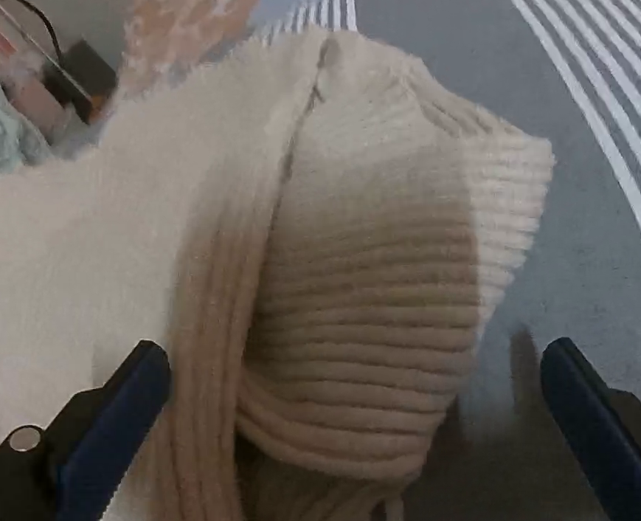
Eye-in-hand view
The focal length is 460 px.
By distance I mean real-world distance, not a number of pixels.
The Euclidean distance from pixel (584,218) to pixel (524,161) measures 2.9 cm.
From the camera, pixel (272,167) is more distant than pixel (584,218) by 3.2 cm.
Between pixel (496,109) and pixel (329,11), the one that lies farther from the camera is pixel (329,11).
